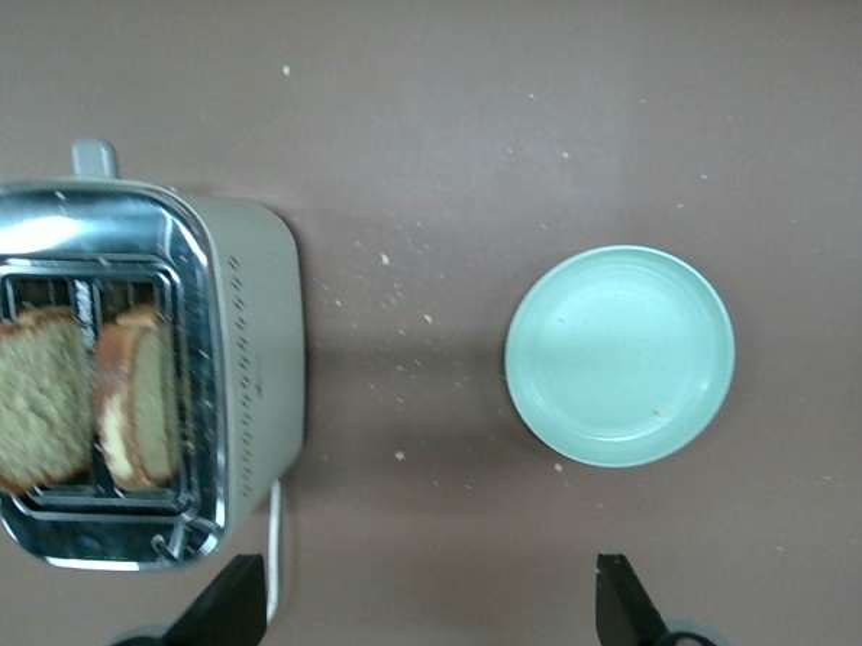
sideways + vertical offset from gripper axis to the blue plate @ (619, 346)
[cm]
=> 14.7 cm right, 3.8 cm up
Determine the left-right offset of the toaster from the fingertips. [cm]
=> 20.7 cm left
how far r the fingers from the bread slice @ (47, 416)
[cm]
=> 30.2 cm
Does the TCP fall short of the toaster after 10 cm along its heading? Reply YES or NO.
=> YES
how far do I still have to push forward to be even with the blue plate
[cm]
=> 35.0 cm
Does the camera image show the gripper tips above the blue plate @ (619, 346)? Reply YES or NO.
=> NO
